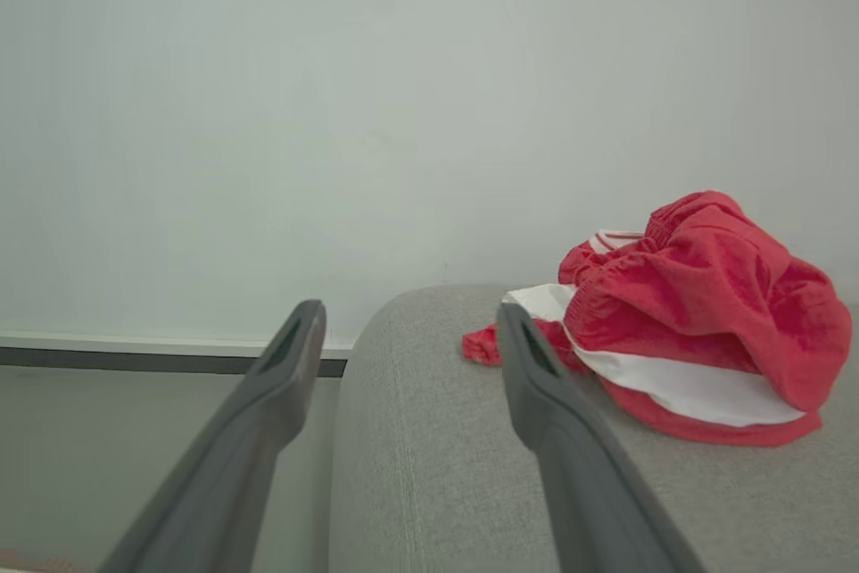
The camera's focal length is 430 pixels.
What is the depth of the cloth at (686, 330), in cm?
24.5
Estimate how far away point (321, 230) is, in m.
0.66
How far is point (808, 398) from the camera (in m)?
0.24
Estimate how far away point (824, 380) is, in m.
0.24
